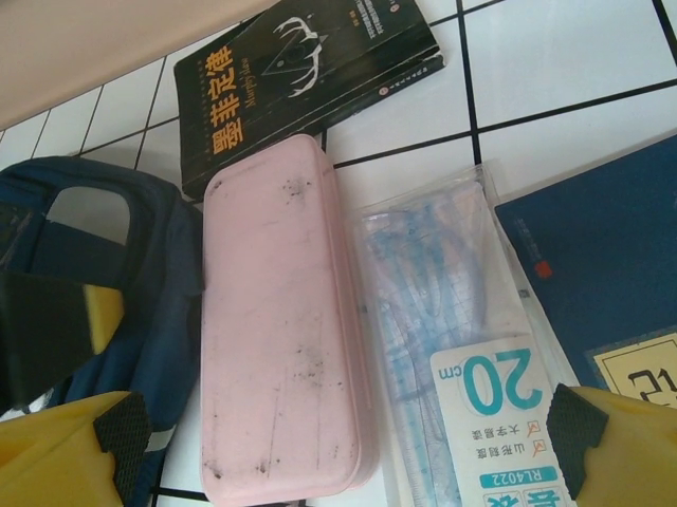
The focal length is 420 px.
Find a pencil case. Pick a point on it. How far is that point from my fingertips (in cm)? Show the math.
Where the fingertips would meet: at (347, 411), depth ≈ 9.3 cm
Pencil case: at (280, 316), depth ≈ 21.2 cm
Ahead = object depth − fingertip depth = 21.2 − 9.3 = 11.9 cm
Right of the fingertips ≈ -3.1 cm
Down from the fingertips ≈ -0.5 cm
Distance = √(ahead² + right² + down²) = √(11.9² + (-3.1)² + (-0.5)²) = 12.3 cm
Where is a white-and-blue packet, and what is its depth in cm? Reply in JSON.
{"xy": [455, 316], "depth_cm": 20.7}
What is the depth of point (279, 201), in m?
0.247
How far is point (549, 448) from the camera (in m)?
0.166
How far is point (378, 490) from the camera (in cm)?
19.2
